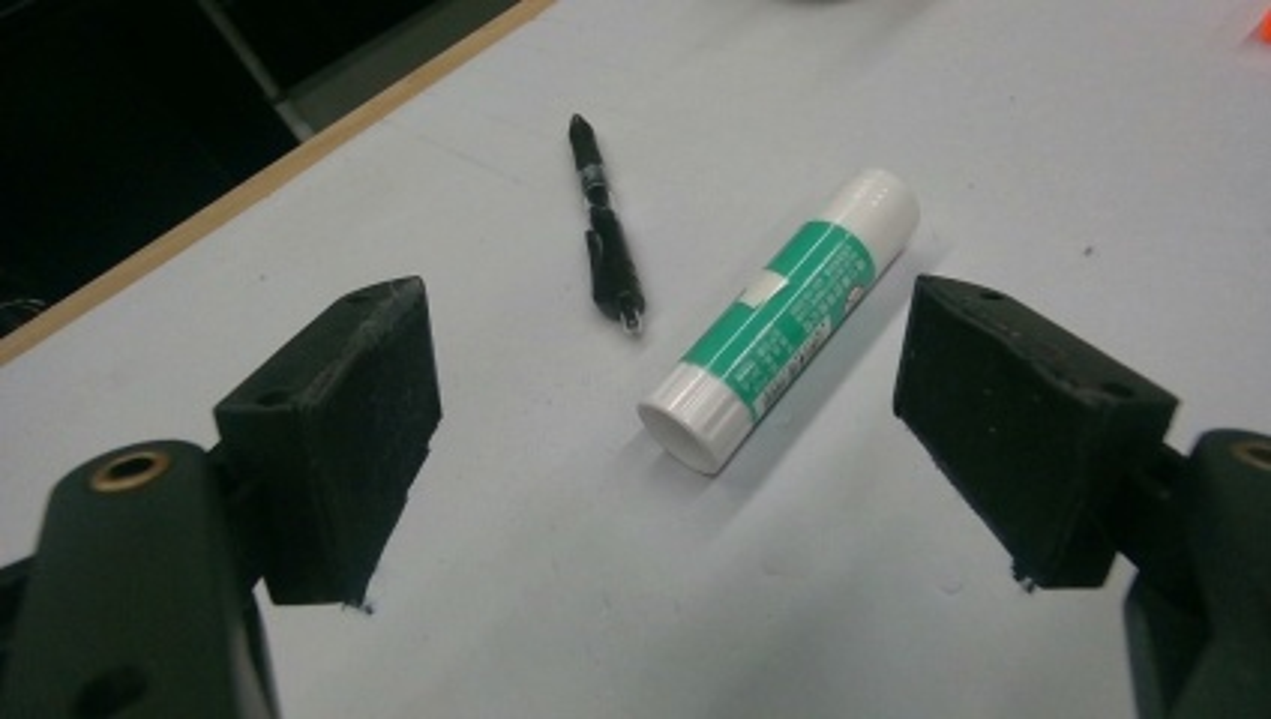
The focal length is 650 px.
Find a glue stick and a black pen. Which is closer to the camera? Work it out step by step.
Glue stick: at (735, 372), depth ≈ 15.6 cm
Black pen: at (616, 283), depth ≈ 21.3 cm
Comparison: 15.6 < 21.3
Closer to the camera: glue stick
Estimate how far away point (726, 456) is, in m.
0.160
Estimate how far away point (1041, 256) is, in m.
0.179
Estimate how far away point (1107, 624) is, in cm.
12.1
